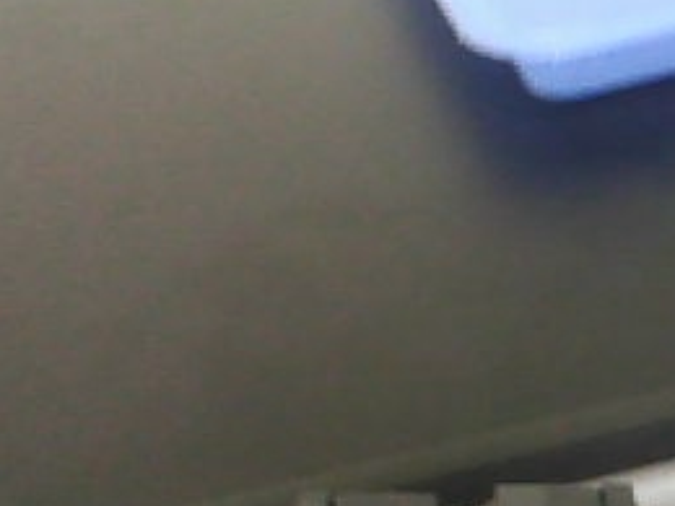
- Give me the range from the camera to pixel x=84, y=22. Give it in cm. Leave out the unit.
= 55.6
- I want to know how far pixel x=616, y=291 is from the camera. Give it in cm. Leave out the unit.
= 34.4
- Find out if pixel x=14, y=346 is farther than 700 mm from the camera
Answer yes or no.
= No
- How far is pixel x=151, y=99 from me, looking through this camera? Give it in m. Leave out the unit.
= 0.487
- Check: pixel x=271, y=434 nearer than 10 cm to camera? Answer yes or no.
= No
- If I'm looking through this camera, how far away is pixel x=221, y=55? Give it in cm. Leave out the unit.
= 50.5
